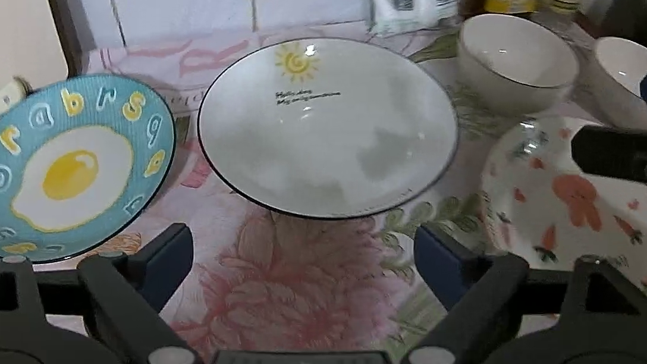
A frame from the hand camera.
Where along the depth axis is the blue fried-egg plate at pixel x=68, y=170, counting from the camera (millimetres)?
340 millimetres

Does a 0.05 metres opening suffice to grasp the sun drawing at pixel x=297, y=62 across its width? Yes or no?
Yes

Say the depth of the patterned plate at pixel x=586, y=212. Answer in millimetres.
295 millimetres

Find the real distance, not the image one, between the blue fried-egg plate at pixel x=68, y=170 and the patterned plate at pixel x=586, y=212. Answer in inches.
16.8 inches

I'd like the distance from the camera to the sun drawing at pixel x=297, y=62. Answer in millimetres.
412 millimetres

